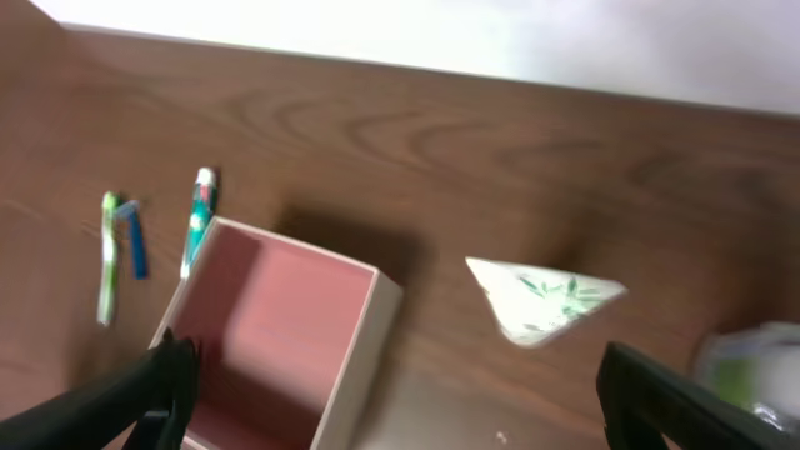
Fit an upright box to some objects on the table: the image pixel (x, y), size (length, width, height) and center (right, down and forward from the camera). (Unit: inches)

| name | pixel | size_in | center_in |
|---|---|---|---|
| white triangular packet | [530, 305] | [3.0, 1.4, 8.0] | [3.7, 2.8, 11.8] |

